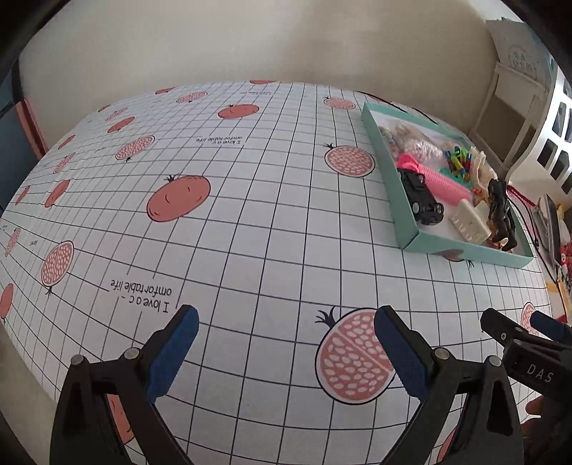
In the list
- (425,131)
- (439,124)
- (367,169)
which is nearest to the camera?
(367,169)

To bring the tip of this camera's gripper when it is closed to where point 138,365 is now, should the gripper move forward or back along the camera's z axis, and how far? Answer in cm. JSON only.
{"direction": "back", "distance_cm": 7.3}

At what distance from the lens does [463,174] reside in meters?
0.227

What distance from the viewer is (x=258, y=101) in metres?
0.344

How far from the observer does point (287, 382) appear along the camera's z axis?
11.9 centimetres

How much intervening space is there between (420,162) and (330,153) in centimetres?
11.9

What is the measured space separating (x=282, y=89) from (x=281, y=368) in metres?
0.498

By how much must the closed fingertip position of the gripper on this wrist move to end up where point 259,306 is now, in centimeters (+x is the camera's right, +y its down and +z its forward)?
(-1.8, 0.6, 1.5)

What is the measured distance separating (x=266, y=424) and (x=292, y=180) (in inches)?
8.31

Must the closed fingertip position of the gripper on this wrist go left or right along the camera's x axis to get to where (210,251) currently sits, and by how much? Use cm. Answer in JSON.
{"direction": "left", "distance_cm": 6.0}

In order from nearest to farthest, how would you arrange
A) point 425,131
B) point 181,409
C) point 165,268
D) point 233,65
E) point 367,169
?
point 181,409
point 165,268
point 367,169
point 425,131
point 233,65

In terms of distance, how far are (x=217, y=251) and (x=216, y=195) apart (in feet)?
0.213

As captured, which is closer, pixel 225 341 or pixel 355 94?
pixel 225 341

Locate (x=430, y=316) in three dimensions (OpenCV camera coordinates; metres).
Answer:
(0.117, 0.056, 0.143)

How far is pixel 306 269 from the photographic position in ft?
0.535

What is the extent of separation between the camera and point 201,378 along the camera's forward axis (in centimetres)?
11.6

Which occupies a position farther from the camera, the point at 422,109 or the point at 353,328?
the point at 422,109

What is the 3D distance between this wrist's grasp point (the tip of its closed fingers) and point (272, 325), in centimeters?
2.1

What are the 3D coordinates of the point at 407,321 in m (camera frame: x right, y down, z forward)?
(0.092, 0.057, 0.141)

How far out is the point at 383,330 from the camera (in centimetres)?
9.8

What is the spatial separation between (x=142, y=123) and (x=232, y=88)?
0.218 meters

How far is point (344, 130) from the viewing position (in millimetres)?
289

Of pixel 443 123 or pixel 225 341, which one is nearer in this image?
pixel 225 341

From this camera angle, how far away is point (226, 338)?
13.2cm

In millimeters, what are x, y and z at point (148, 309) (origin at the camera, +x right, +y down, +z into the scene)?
(-103, 48, 138)

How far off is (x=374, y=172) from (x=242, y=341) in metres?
0.224

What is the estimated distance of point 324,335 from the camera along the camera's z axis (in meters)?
0.136
